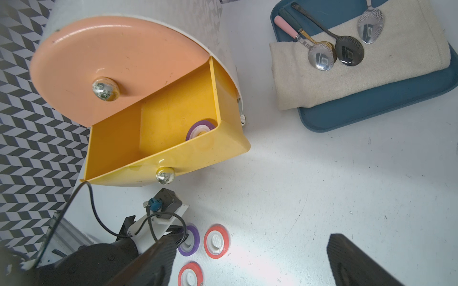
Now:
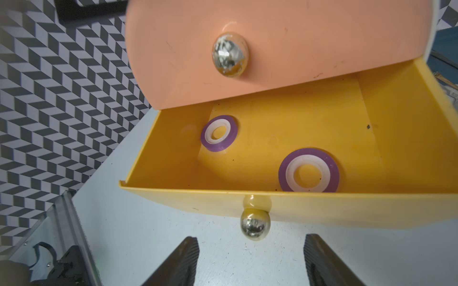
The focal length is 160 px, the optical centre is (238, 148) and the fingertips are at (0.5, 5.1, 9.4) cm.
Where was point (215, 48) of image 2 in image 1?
[93, 90]
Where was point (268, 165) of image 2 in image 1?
[184, 137]
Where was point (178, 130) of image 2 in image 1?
[116, 132]
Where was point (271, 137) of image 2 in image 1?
[182, 119]
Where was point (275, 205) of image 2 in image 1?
[171, 159]
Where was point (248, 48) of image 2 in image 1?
[115, 81]
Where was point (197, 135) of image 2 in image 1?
[136, 129]
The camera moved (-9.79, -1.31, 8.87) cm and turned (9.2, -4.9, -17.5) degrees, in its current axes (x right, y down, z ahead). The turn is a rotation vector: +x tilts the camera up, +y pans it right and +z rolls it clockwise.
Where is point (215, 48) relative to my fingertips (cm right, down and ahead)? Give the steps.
Match in image 1: (93, 90)
Lens distortion: small
With the camera's turn undone = (93, 90) rotated by (-9.2, 4.9, 17.5) degrees = (141, 86)
Parallax in x = 141 - 215 = -74 px
Pixels from centre = 141 - 238 = -97 px
Depth = (focal length * move right - pixels from centre * move ahead) / parallax = (160 * (-9.79) - (-97) * 8.87) / (-74) = (-1566.4 - (-860.39)) / (-74) = -706.01 / (-74) = 9.5 cm
Right of the camera ~ -1.4 cm
Down from the camera ~ -5.5 cm
Offset = (right, down, depth) - fingertips = (-1.4, -5.5, 9.5) - (0.5, 5.1, 9.4) = (-1.9, -10.6, 0.1) cm
Between the fingers? no
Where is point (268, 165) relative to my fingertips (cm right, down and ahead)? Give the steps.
Match in image 1: (184, 137)
Lens distortion: small
With the camera's turn undone = (184, 137) rotated by (-9.2, 4.9, 17.5) degrees = (201, 149)
Parallax in x = 201 - 268 = -67 px
Pixels from centre = 201 - 238 = -37 px
Depth = (focal length * move right - pixels from centre * move ahead) / parallax = (160 * (-9.79) - (-37) * 8.87) / (-67) = (-1566.4 - (-328.19)) / (-67) = -1238.21 / (-67) = 18.5 cm
Right of the camera ~ 3.5 cm
Down from the camera ~ 1.8 cm
Offset = (right, down, depth) - fingertips = (3.5, 1.8, 18.5) - (0.5, 5.1, 9.4) = (3.0, -3.3, 9.1) cm
Between the fingers? no
